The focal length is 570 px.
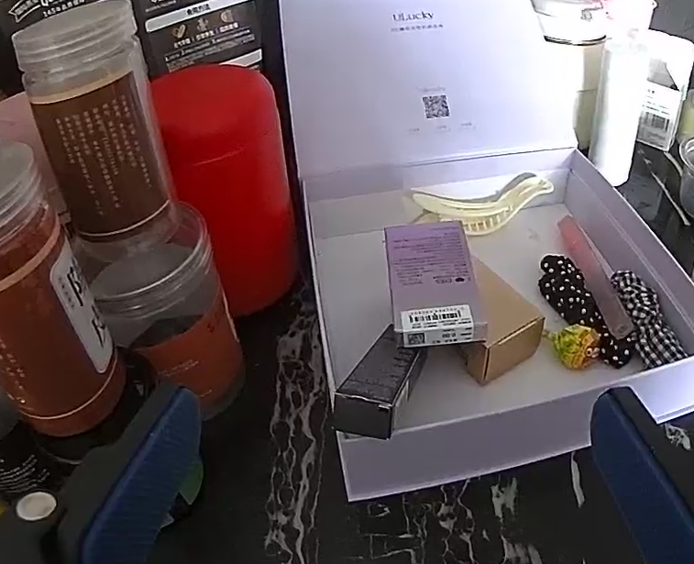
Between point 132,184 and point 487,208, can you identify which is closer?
point 132,184

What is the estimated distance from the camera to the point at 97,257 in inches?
10.21

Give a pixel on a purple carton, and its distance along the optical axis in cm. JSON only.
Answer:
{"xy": [435, 278], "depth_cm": 32.1}

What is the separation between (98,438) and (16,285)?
0.088m

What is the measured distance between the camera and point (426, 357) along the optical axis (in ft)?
1.113

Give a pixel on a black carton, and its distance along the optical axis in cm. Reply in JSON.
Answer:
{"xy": [382, 384], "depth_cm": 25.3}

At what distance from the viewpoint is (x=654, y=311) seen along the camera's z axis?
316mm

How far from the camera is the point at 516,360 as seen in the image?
1.077 ft

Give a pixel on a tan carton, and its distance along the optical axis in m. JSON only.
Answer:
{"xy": [506, 337], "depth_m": 0.305}

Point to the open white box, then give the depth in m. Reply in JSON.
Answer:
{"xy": [511, 429], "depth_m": 0.261}

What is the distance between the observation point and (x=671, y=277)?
31.4 cm

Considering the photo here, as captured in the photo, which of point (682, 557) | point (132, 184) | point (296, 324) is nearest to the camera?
point (682, 557)

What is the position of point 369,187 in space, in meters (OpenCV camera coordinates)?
(0.016, -0.070, 0.416)

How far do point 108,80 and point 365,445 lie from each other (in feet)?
0.645

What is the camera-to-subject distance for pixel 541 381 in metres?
0.323

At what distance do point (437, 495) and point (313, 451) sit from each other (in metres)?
0.073

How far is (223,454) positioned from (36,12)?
0.311 m

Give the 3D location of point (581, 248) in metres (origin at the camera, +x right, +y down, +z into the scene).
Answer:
(0.169, -0.022, 0.381)

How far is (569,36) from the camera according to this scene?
0.432m

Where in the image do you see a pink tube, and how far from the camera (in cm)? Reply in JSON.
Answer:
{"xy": [593, 270], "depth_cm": 35.6}

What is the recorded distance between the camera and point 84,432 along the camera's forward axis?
22.9 centimetres

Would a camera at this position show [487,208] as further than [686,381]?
Yes
